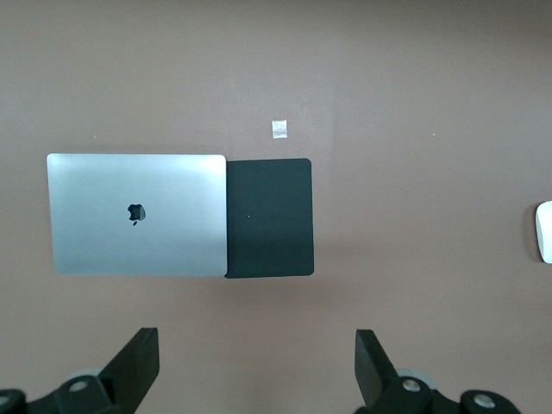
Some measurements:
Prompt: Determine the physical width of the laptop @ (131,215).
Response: 20.6 centimetres

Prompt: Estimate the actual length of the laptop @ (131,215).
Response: 30.1 centimetres

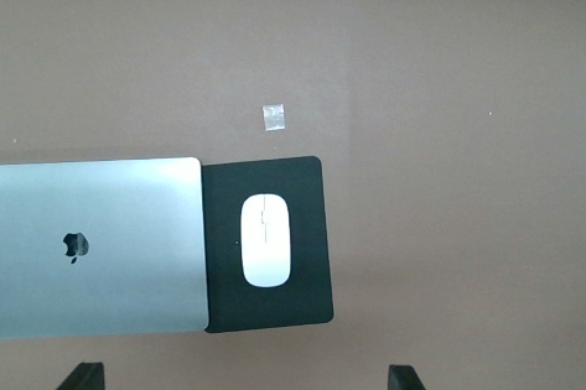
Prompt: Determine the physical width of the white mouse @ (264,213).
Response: 5.9 centimetres

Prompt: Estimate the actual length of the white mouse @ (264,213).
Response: 11.2 centimetres

